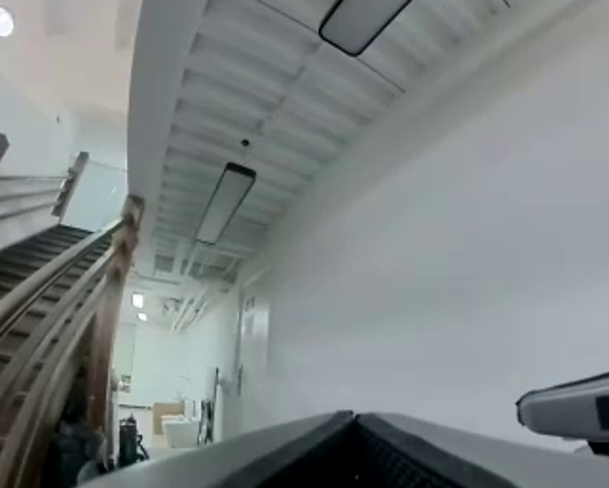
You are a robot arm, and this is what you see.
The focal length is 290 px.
Operator: What's the camera depth reading for the surface at x=291, y=331? Tell me briefly.
Robot: Approximately 2.08 m.
Operator: Estimate the distance from the camera to the surface at x=507, y=257. Answer in a sentence.
Robot: Its depth is about 0.80 m.
Operator: Tell me how much more distant the surface at x=222, y=259 is than the surface at x=594, y=285. Tell me briefly.
Robot: About 3.38 m.
Operator: What's the distance from my viewpoint to the surface at x=213, y=380? Tell me briefly.
Robot: 3.25 m, roughly.
